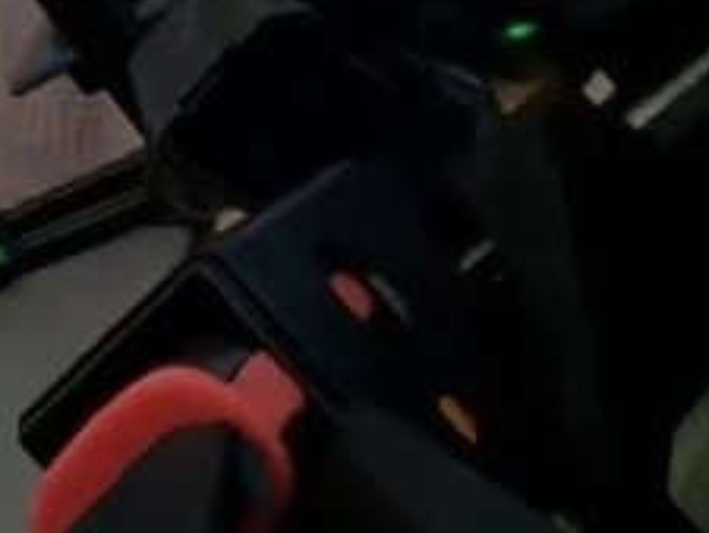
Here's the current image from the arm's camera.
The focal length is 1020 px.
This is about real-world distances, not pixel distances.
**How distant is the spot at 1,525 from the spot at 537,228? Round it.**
1.92 metres.

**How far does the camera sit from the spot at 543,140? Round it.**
0.20 metres.

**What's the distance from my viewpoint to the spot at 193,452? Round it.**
0.09 metres.

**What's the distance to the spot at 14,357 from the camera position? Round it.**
2.37 metres.

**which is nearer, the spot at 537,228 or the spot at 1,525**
The spot at 537,228.

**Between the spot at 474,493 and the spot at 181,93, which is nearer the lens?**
The spot at 474,493.

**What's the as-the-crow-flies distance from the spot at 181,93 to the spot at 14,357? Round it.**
2.30 metres.

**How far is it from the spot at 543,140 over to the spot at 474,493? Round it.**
0.13 metres.

